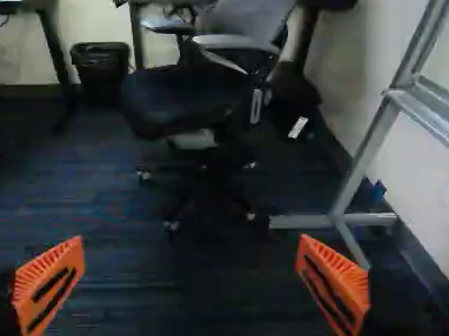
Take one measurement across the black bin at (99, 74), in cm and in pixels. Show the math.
Actual size ≈ 42.3 cm
Opposite edges: (99, 42), (99, 106)
Apparent size = 106 - 42 = 64 px
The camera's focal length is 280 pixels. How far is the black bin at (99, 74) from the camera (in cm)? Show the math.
Depth = focal length * actual size / apparent size = 280 * 42.3 / 64 = 185.1 cm
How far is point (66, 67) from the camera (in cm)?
205.3
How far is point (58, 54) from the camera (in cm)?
185.5
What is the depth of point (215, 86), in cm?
105.2
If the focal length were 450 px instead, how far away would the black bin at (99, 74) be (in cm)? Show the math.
Depth = focal length * actual size / apparent size = 450 * 42.3 / 64 = 297.4 cm
